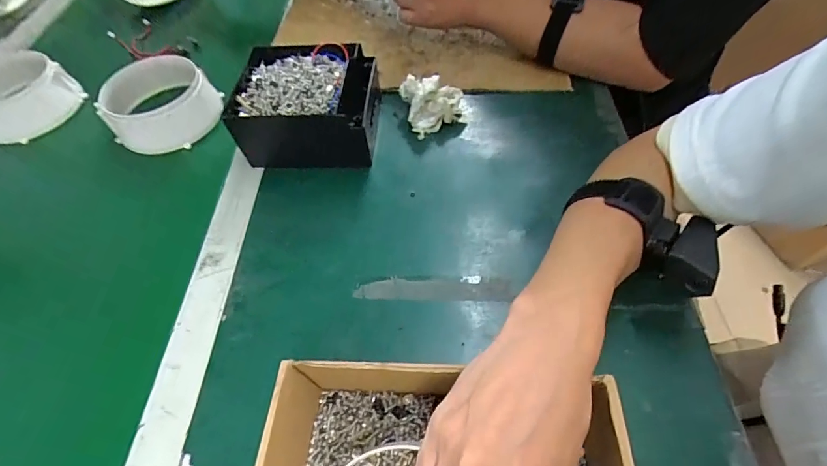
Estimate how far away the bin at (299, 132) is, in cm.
46.8
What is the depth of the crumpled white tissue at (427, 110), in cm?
47.4
